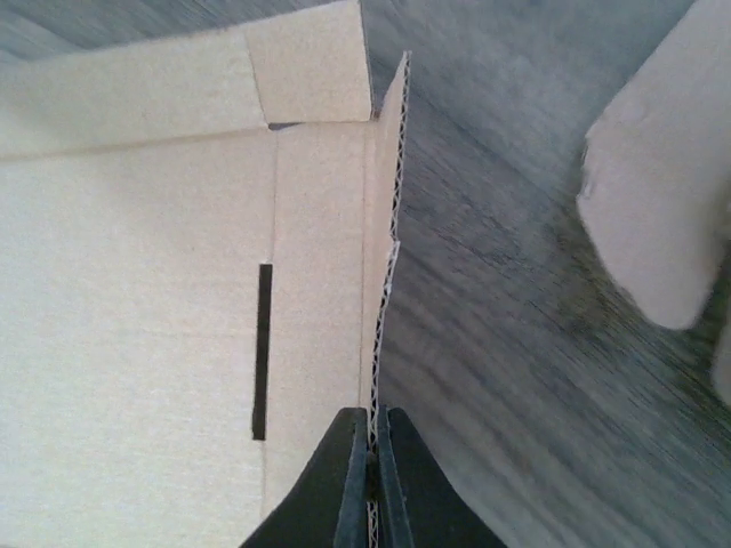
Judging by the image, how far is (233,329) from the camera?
16.2cm

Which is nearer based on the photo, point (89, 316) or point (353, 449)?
point (353, 449)

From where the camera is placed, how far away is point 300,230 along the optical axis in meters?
0.166

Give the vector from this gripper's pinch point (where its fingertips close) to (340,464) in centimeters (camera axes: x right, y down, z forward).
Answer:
(-0.5, -0.5, -2.6)

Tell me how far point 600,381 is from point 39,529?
198 millimetres

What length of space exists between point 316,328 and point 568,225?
9.5 cm

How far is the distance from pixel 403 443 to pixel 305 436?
0.084 metres

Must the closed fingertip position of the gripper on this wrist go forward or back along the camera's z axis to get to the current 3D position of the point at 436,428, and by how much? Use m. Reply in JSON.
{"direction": "forward", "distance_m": 0.050}

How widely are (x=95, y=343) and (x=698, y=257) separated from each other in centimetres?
21.0

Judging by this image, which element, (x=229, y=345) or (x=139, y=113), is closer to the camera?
(x=229, y=345)

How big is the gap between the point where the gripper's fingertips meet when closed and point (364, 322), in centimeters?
6.3

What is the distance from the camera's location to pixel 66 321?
6.74 inches

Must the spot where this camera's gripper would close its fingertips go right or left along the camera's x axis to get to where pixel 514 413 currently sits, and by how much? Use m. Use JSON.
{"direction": "right", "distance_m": 0.047}

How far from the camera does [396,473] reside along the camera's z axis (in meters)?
0.067

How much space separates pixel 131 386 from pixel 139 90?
0.399 feet

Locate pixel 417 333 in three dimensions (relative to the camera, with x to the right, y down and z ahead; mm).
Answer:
(19, 21, 153)

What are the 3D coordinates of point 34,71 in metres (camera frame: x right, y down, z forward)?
(-0.146, -0.090, 0.196)

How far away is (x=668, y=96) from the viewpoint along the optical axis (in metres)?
0.155

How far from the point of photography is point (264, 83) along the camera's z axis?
170 mm

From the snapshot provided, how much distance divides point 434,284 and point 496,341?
2.8cm

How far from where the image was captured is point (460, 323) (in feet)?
0.497

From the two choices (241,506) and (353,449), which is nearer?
(353,449)

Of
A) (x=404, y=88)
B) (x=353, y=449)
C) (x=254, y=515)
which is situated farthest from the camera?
(x=404, y=88)

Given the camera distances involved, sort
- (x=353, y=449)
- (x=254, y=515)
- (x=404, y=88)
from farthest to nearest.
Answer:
(x=404, y=88) > (x=254, y=515) > (x=353, y=449)

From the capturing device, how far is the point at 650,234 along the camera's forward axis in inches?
5.43

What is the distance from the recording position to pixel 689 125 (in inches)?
5.97

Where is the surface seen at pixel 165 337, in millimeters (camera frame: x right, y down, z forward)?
(-74, 24, 165)
